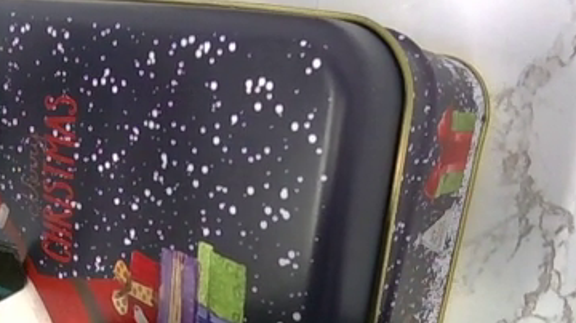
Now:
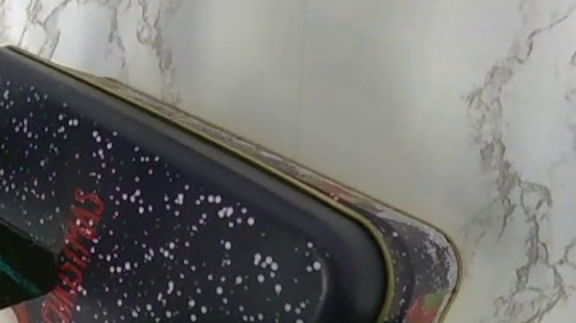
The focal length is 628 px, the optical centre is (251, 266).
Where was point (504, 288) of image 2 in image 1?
[509, 311]
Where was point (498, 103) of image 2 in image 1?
[529, 108]
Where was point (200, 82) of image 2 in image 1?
hidden
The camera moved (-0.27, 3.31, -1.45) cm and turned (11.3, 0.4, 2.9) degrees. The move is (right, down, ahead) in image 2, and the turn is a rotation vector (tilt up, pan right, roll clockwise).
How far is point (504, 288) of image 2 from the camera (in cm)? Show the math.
Same point in image 1: (509, 311)
Lens distortion: small
Corrected for the turn = (509, 311) rotated by (-11.3, -0.4, -2.9) degrees = (517, 425)
Disparity in y = 425 - 288 = 137 px
Pixels from centre = 425 - 266 = 159 px
Depth = (focal length * move down - pixels from centre * move ahead) / disparity = (628 * 3.31 - 159 * (-1.45)) / 137 = (2078.68 - (-230.55)) / 137 = 2309.23 / 137 = 16.9 cm
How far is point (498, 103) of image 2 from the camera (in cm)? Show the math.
Same point in image 1: (529, 108)
Lens distortion: small
Corrected for the turn = (529, 108) rotated by (-11.3, -0.4, -2.9) degrees = (510, 222)
Disparity in y = 222 - 103 = 119 px
Pixels from centre = 222 - 266 = -44 px
Depth = (focal length * move down - pixels from centre * move ahead) / disparity = (628 * 3.31 - (-44) * (-1.45)) / 119 = (2078.68 - 63.8) / 119 = 2014.88 / 119 = 16.9 cm
